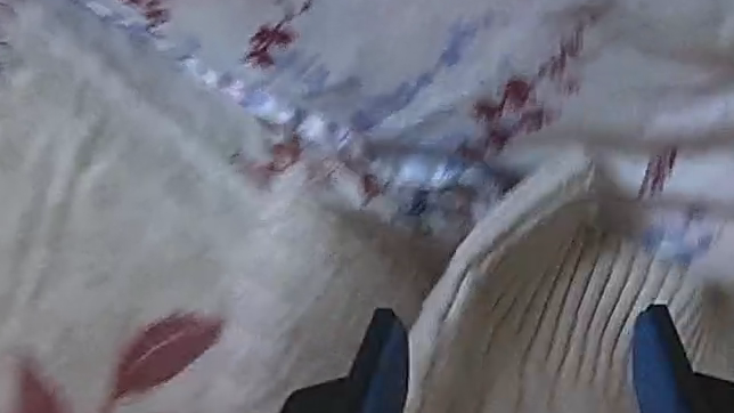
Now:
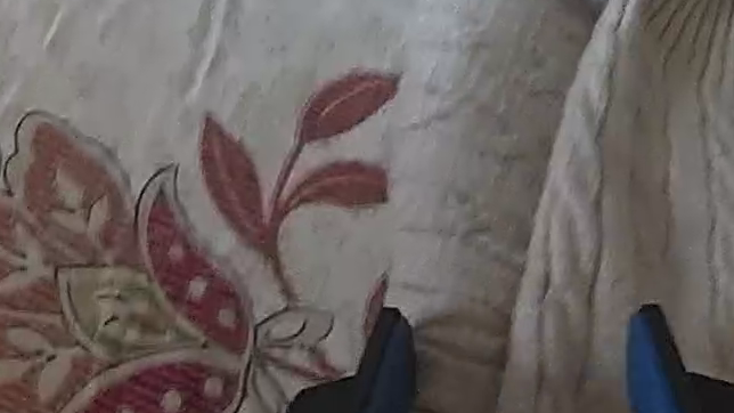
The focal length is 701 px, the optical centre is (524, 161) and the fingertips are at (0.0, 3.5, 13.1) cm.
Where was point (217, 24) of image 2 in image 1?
[41, 242]
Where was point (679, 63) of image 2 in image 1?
[507, 335]
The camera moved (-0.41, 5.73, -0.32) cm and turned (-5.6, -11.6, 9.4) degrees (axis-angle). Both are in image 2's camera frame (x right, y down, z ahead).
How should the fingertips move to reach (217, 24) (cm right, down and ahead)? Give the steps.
Same point in image 1: (41, 242)
Lens distortion: too large to triangulate
Depth by eye ≈ 16.7 cm
Right of the camera ≈ -8.0 cm
Down from the camera ≈ -3.5 cm
Offset = (right, down, depth) - fingertips = (-8.0, -3.5, 16.7) - (0.0, 3.5, 13.1) = (-8.0, -7.0, 3.6) cm
Between the fingers? no
